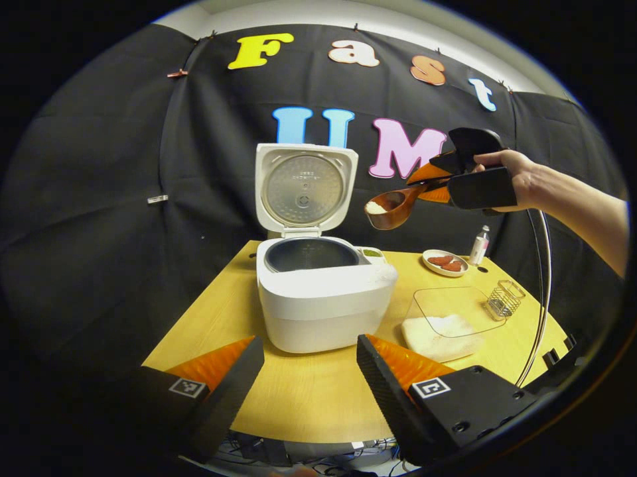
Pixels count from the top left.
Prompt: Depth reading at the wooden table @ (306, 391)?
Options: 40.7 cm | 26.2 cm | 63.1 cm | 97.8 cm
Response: 26.2 cm

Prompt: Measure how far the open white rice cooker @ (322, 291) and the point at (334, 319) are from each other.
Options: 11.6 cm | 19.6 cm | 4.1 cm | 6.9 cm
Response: 6.9 cm

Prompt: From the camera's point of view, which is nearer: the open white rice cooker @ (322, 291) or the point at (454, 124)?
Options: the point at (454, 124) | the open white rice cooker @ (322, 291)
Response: the open white rice cooker @ (322, 291)

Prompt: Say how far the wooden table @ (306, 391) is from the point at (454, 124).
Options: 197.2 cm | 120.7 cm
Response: 120.7 cm

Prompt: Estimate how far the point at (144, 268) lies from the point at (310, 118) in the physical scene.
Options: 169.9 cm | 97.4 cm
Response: 97.4 cm

